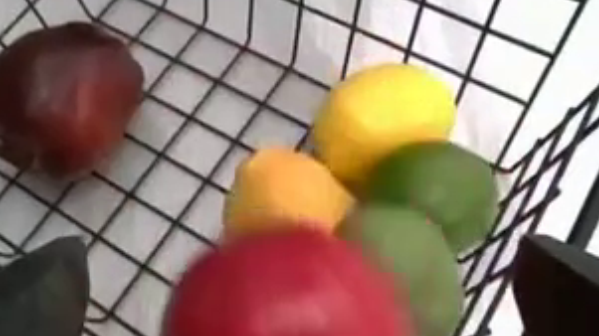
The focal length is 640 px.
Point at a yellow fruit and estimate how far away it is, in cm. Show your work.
Position in the image: (387, 110)
Edge pixels: (315, 150), (444, 83)
Apparent size = sqrt((444 - 315)^2 + (150 - 83)^2) = 145 px
Actual size ≈ 6.0 cm
Distance from the camera = focal length * actual size / apparent size = 640 * 6.0 / 145 = 26.5 cm
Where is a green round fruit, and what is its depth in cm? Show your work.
Position in the image: (430, 175)
Edge pixels: (384, 157), (494, 218)
Apparent size = sqrt((494 - 384)^2 + (218 - 157)^2) = 126 px
Actual size ≈ 4.6 cm
Distance from the camera = focal length * actual size / apparent size = 640 * 4.6 / 126 = 23.4 cm
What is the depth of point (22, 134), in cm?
28.2
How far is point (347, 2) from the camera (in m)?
0.354
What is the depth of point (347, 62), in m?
0.321
